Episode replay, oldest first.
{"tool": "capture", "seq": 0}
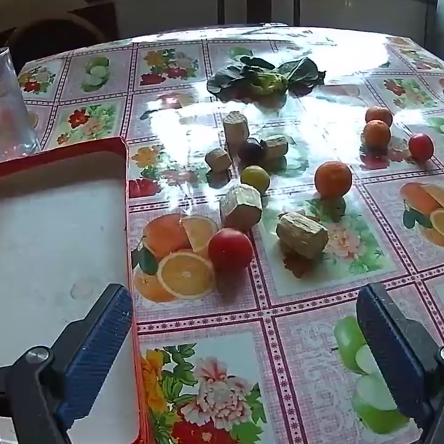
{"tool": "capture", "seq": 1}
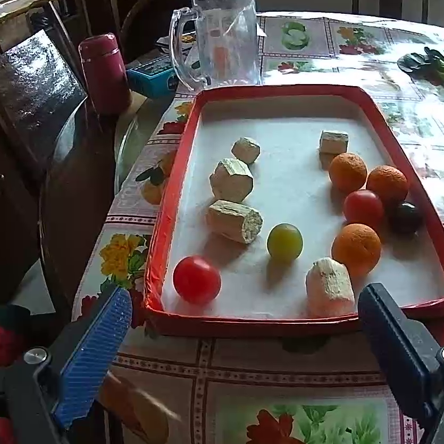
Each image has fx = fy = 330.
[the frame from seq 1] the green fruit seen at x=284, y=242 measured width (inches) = 1.0
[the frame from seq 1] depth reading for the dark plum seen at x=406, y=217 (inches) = 9.0
